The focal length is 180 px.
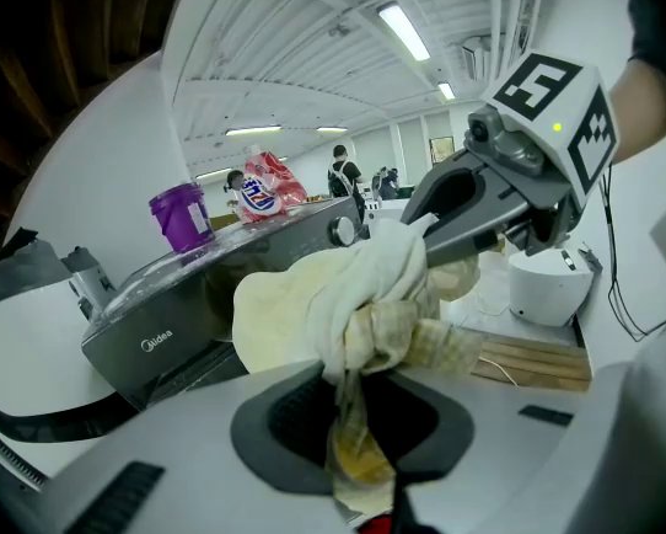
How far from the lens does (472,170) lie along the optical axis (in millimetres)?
112

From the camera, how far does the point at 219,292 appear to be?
0.232 metres

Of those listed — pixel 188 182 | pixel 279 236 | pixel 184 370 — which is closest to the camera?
pixel 184 370

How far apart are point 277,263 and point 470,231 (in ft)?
0.866

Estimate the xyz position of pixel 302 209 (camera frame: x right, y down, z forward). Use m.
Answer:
(-0.074, -0.140, 0.437)

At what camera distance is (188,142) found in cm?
254.0

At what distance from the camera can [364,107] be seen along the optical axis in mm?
3273

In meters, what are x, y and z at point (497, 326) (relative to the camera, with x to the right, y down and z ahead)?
(1.258, 0.469, 1.087)

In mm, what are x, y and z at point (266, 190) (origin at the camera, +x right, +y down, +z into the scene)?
(-185, -210, 471)

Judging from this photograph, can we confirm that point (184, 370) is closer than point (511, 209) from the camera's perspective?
No

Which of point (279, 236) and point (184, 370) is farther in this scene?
point (279, 236)

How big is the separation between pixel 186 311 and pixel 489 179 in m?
0.337

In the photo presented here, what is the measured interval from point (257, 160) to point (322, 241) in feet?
1.032

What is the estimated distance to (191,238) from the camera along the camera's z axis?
1.455 feet

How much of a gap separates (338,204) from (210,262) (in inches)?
11.55

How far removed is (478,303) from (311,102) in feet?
13.048

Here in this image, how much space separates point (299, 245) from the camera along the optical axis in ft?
1.070

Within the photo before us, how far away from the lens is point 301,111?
2.947m

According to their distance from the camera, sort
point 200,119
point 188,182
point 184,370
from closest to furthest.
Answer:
point 184,370
point 188,182
point 200,119

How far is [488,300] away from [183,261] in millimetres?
2035

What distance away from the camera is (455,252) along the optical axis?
0.355ft

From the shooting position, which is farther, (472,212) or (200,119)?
(200,119)

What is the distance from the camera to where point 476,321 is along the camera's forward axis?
121.6 centimetres
